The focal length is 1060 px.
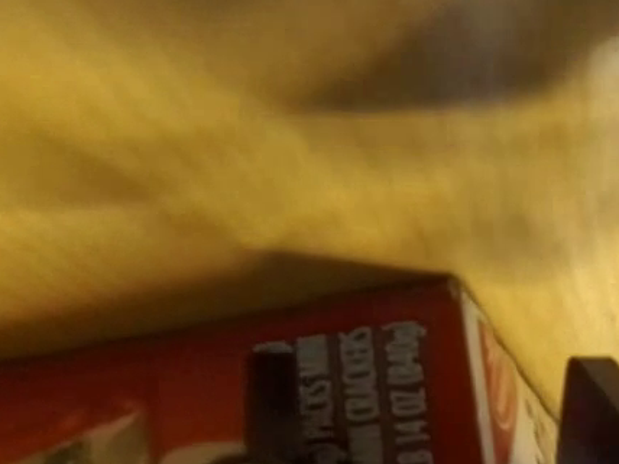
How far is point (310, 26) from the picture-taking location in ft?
0.405

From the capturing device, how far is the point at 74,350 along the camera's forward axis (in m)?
0.218

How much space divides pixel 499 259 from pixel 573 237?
0.014 m

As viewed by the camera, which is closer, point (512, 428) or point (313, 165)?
point (313, 165)

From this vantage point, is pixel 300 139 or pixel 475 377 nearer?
pixel 300 139

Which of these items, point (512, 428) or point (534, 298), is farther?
point (534, 298)

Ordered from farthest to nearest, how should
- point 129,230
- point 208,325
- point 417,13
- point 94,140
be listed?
point 208,325, point 129,230, point 94,140, point 417,13

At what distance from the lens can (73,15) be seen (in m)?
0.118

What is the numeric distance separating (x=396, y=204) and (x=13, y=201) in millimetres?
59

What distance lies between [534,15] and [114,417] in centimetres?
10.7

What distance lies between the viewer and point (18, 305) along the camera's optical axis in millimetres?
195

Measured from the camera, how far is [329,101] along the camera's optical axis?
0.454ft

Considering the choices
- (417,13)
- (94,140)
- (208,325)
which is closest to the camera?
(417,13)

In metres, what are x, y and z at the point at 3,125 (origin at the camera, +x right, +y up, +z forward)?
(-0.040, 0.014, 0.138)

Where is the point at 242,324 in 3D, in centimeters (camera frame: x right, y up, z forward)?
(-1.3, -1.7, 19.5)

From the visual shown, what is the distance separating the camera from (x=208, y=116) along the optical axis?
14.0 centimetres

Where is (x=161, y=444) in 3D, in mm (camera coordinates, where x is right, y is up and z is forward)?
(-26, -37, 184)

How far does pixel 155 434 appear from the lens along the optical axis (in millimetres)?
186

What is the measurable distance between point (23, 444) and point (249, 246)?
0.195 ft

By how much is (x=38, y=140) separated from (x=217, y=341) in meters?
0.063

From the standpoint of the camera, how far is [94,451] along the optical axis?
188mm

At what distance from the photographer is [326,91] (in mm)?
136
